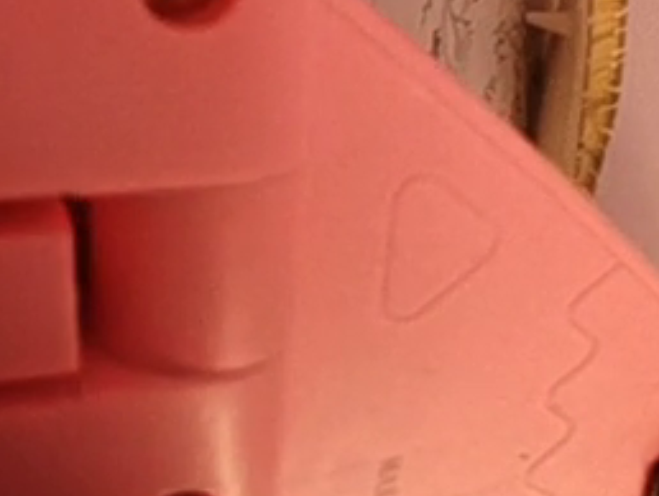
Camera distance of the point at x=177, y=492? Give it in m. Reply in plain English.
The depth of the point at x=177, y=492 is 0.062 m.

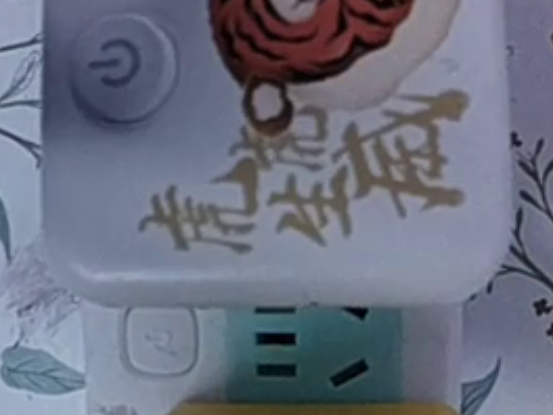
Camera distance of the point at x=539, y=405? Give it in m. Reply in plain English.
The depth of the point at x=539, y=405 is 0.156 m.

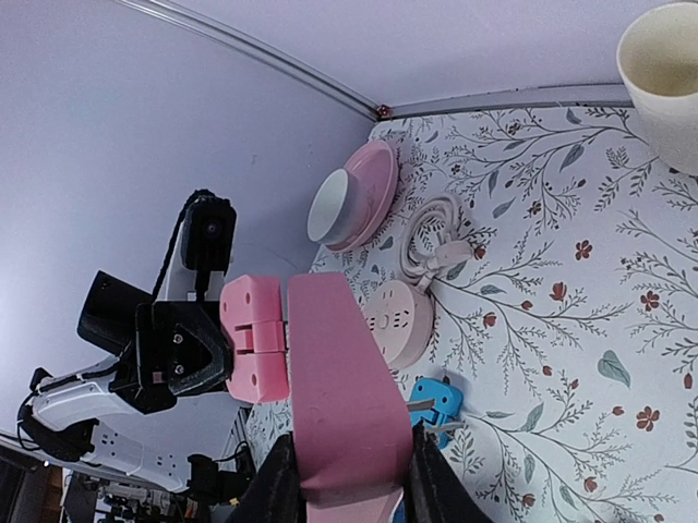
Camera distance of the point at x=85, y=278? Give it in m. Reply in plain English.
The depth of the point at x=85, y=278 is 0.599 m.

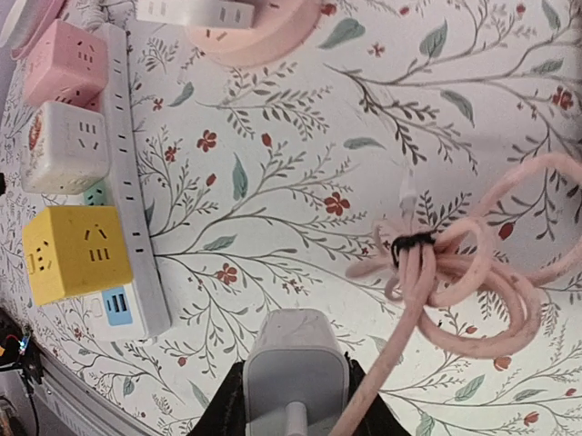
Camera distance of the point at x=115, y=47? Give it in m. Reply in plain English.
The depth of the point at x=115, y=47 is 0.236 m.

